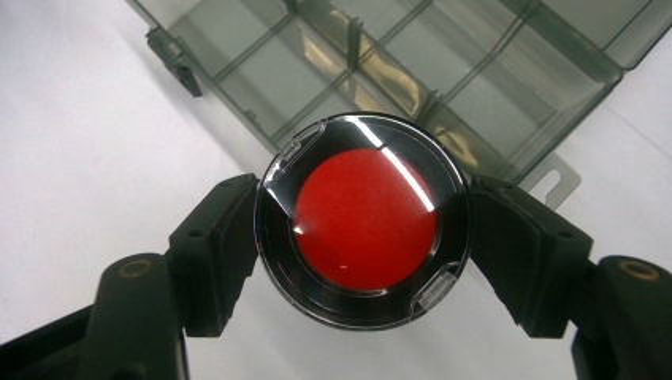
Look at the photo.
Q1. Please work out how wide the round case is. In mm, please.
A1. The round case has a width of 57 millimeters.

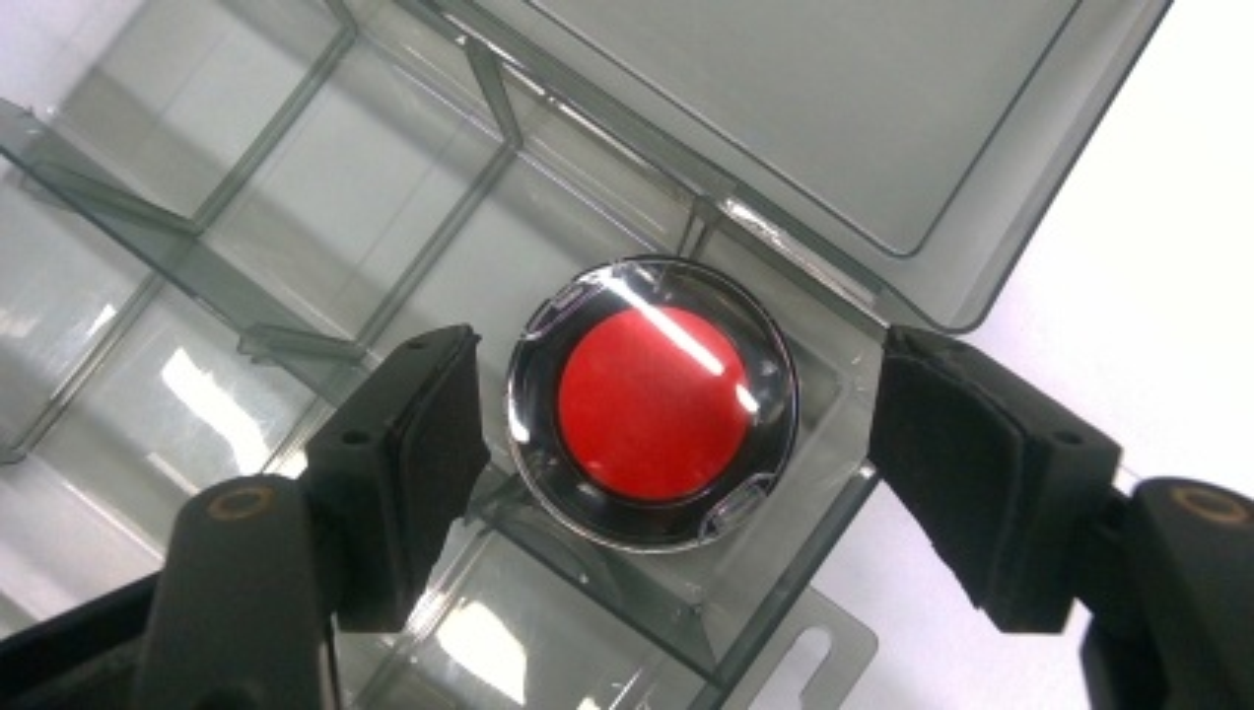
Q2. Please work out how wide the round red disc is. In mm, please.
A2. The round red disc has a width of 40 millimeters.

